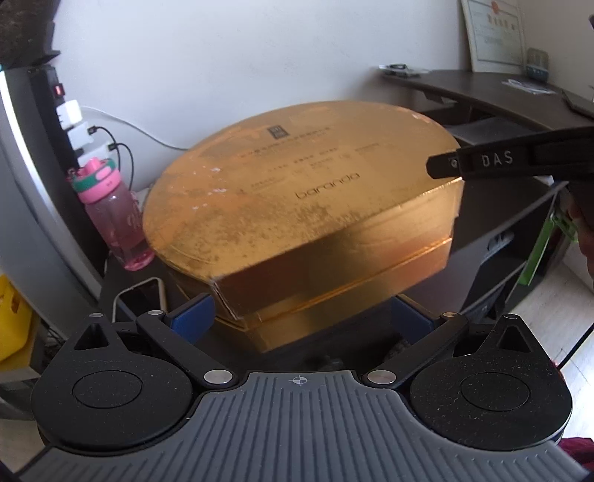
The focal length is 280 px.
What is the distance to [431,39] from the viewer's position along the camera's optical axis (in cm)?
57.5

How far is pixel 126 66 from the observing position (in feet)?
1.293

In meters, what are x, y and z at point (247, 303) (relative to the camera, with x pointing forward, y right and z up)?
(0.199, -0.042, -0.052)

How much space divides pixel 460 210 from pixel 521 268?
458mm

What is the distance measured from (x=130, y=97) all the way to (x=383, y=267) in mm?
560

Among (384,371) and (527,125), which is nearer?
(384,371)

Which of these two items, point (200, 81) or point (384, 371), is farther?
point (200, 81)

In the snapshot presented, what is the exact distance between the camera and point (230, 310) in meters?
0.198

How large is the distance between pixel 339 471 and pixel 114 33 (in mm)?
655

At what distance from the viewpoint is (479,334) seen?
81 millimetres

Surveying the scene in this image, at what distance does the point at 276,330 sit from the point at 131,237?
25.1 centimetres

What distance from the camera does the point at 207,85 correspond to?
0.489m

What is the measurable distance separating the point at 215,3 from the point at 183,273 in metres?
0.534

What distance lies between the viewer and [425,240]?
0.774 feet

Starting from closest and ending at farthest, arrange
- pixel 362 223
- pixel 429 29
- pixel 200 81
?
1. pixel 362 223
2. pixel 200 81
3. pixel 429 29

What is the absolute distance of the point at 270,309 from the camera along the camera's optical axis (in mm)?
211

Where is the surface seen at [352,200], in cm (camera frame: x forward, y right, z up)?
(21.2, 3.8, 2.6)

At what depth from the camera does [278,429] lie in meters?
0.045

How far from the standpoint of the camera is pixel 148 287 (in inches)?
12.35

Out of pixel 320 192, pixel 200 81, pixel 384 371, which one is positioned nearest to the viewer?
pixel 384 371

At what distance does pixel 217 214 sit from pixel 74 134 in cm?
38.7

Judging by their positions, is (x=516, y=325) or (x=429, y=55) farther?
(x=429, y=55)

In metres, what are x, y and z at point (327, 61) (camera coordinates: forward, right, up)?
(0.542, 0.055, 0.393)
